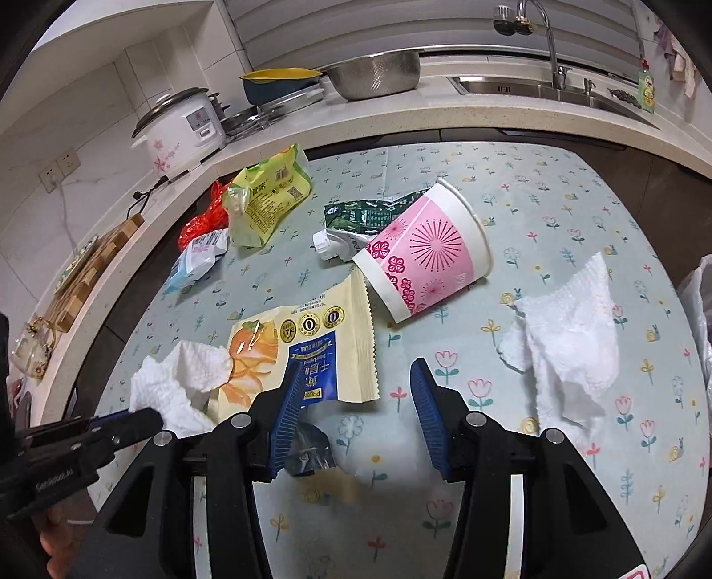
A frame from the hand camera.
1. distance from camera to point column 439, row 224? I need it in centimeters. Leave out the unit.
16.9
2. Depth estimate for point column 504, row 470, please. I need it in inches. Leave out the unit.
2.1
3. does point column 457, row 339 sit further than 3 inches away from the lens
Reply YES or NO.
YES
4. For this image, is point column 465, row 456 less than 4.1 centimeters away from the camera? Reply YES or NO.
NO
